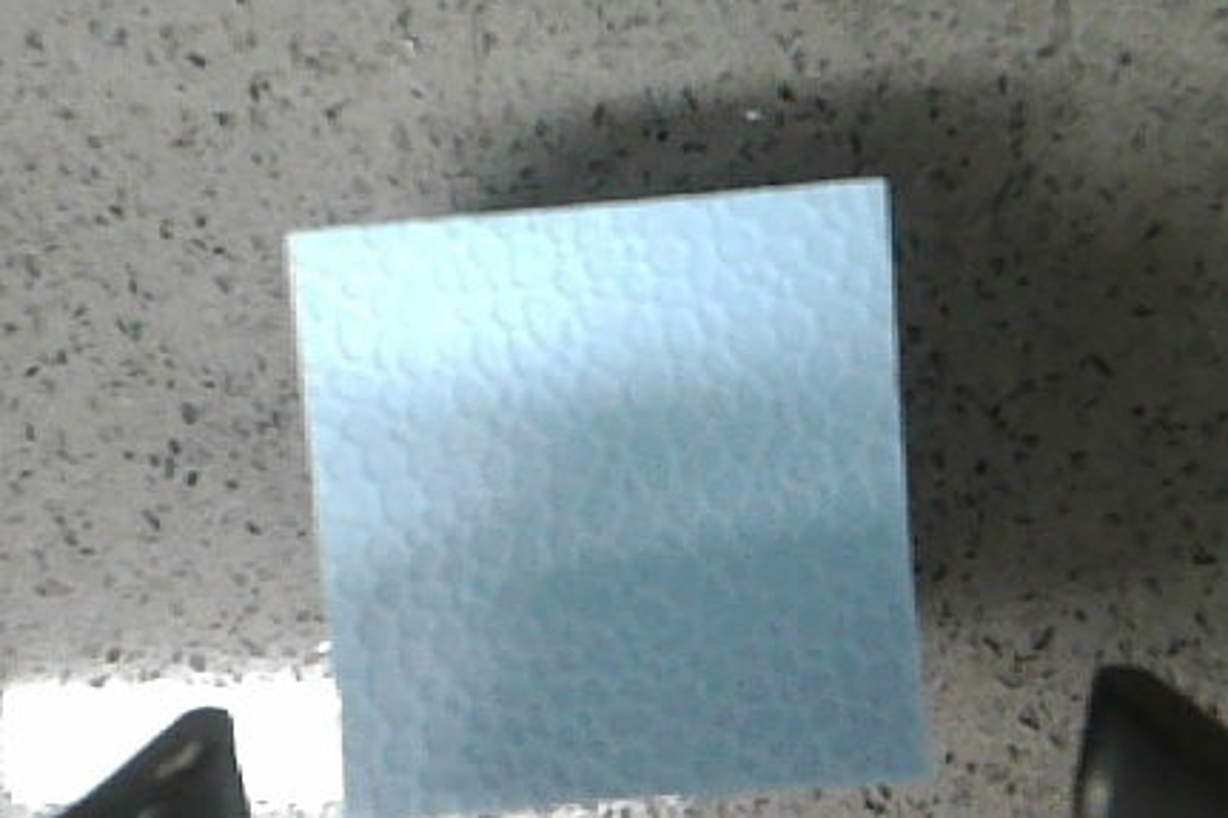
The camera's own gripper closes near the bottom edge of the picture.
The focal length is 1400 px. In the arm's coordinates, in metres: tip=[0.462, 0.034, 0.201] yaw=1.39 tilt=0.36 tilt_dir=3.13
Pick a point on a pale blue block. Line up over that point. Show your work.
Pale blue block: pixel (611, 503)
Where the gripper would land: (703, 726)
Gap right in the picture ≈ -0.009 m
Gap up in the picture ≈ 0.023 m
Picture right, in the arm's axes = (cos(yaw), sin(yaw)) = (cos(1.39), sin(1.39)) = (0.180, 0.984)
Picture up, in the arm's axes = (-sin(yaw), cos(yaw)) = (-0.984, 0.180)
Move = gap right · picture right + gap up · picture up = -0.009 · (0.180, 0.984) + 0.023 · (-0.984, 0.180) = (-0.024, -0.005) m
New position = tip + move = (0.462, 0.034) + (-0.024, -0.005) = (0.438, 0.029) m
Distance to move = √((-0.024)² + (-0.005)²) = 0.025 m
Lined up before the move (within 0.02 m)? 0.025 ≥ 0.02, so no
